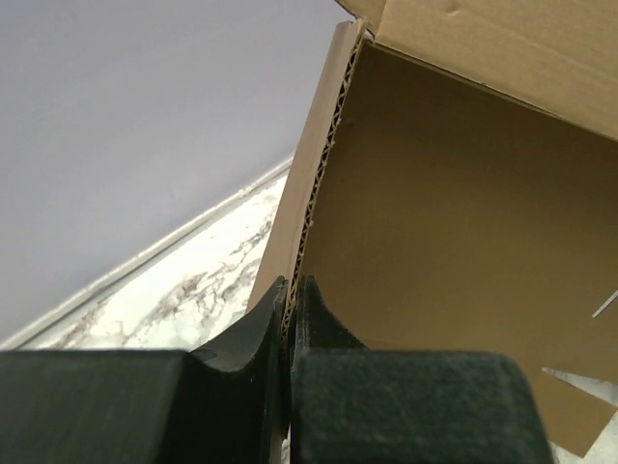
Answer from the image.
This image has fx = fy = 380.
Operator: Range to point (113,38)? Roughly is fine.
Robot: 0.41 m.
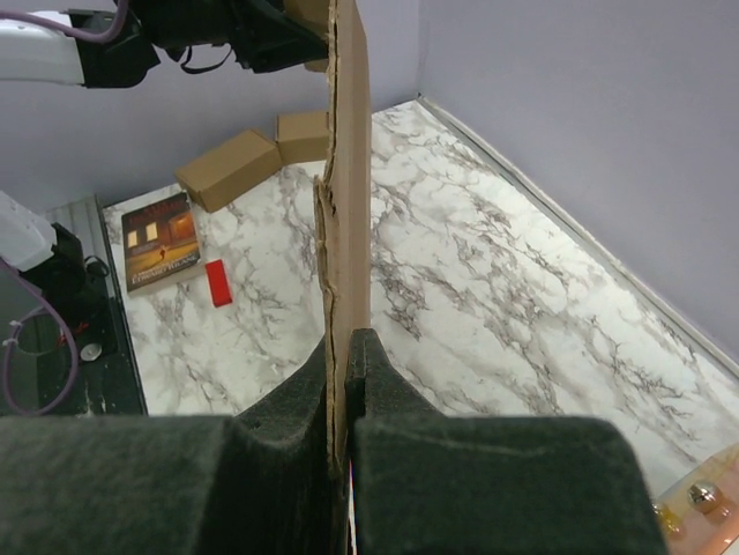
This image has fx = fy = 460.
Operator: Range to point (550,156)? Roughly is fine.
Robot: 0.79 m.
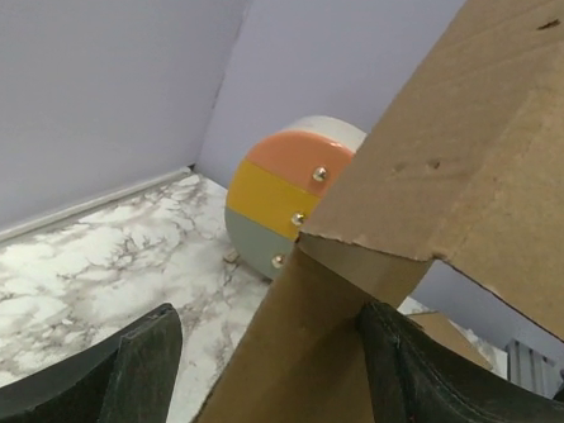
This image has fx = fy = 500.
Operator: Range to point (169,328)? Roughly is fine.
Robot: 0.13 m.
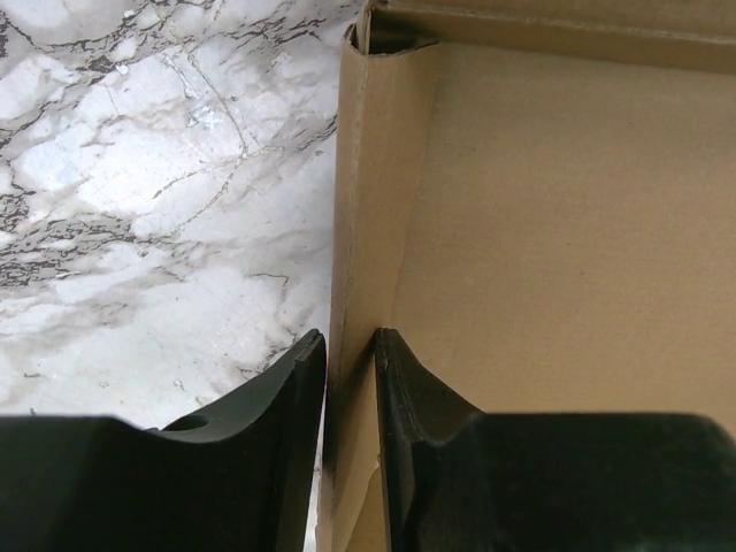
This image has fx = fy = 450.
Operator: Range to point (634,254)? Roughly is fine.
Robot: 0.17 m.
